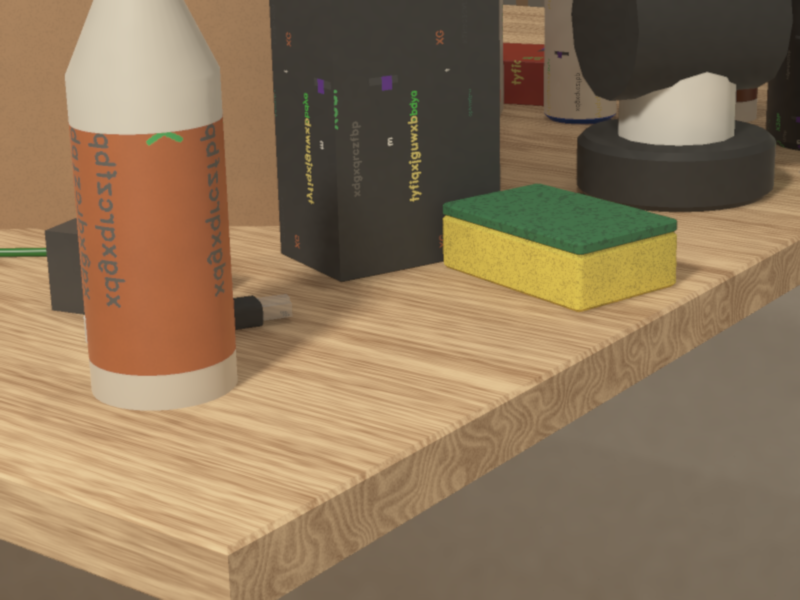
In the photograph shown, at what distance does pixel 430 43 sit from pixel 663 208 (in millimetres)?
199

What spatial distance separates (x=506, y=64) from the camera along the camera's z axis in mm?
1257

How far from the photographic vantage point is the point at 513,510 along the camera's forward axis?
7.339 ft

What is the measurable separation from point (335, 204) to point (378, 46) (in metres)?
0.081

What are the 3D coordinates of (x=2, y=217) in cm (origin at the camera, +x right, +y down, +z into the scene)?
(-22.9, -4.8, 94.0)

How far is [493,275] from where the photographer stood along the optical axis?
2.672 ft

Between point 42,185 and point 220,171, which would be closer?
point 220,171

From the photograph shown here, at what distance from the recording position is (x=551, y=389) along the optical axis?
2.288ft

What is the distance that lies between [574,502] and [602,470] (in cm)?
11.9

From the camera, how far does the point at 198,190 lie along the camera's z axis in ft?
2.116

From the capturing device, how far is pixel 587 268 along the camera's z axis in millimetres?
765

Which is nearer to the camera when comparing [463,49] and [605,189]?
[463,49]

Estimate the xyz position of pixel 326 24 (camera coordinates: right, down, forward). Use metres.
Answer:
(-0.036, -0.133, 0.790)

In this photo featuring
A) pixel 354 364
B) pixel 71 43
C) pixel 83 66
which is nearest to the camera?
pixel 83 66

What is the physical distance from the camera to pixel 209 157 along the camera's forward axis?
0.647 m

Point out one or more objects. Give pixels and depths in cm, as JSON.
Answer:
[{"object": "sponge", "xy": [560, 245], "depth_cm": 76.9}]

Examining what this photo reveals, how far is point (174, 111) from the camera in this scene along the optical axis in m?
0.630

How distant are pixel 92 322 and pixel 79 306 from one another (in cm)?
12.4
